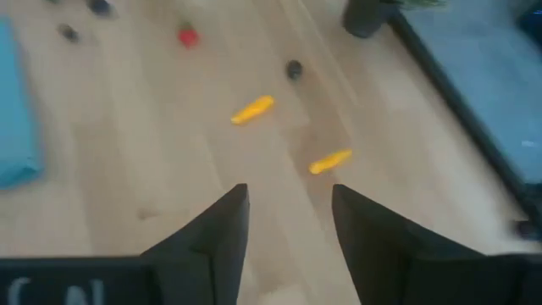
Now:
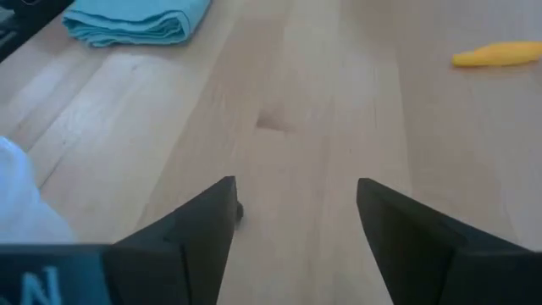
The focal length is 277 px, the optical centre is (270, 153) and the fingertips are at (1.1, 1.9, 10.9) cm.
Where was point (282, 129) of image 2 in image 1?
[159, 214]
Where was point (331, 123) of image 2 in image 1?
[186, 197]
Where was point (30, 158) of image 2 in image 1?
out of view
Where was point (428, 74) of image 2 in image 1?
[223, 135]
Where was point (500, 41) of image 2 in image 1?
[253, 98]
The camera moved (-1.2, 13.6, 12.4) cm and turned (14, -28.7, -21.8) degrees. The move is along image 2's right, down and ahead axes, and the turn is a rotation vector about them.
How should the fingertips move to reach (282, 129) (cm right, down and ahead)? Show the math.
Same point in image 1: (159, 214)
Lens distortion: small
With the camera's turn undone = (159, 214) rotated by (-14, 28.7, 21.8) degrees = (271, 261)
Disparity in y = 261 - 129 = 132 px
Pixels from centre = 261 - 153 = 108 px
Depth = (focal length · move down - pixels from centre · move ahead) / disparity = (277 · 13.6 - 108 · 12.4) / 132 = (3767.2 - 1339.2) / 132 = 2428 / 132 = 18.4 cm
Right of the camera = (x - centre x) · depth / focal length = (282 - 270) · 18.4 / 277 = 0.8 cm
Down from the camera = (y - centre y) · depth / focal length = (129 - 153) · 18.4 / 277 = -1.6 cm
Offset = (right, down, depth) - fingertips = (0.8, -1.6, 18.4) - (1.1, 1.9, 10.9) = (-0.3, -3.5, 7.5) cm
Between the fingers? no
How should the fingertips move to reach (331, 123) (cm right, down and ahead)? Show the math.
Same point in image 1: (186, 197)
Lens distortion: small
With the camera's turn undone = (186, 197) rotated by (-14, 28.7, 21.8) degrees = (300, 258)
Disparity in y = 258 - 123 = 135 px
Pixels from centre = 258 - 153 = 105 px
Depth = (focal length · move down - pixels from centre · move ahead) / disparity = (277 · 13.6 - 105 · 12.4) / 135 = (3767.2 - 1302) / 135 = 2465.2 / 135 = 18.3 cm
Right of the camera = (x - centre x) · depth / focal length = (331 - 270) · 18.3 / 277 = 4.0 cm
Down from the camera = (y - centre y) · depth / focal length = (123 - 153) · 18.3 / 277 = -2.0 cm
Offset = (right, down, depth) - fingertips = (4.0, -2.0, 18.3) - (1.1, 1.9, 10.9) = (2.9, -3.9, 7.4) cm
Between the fingers? no
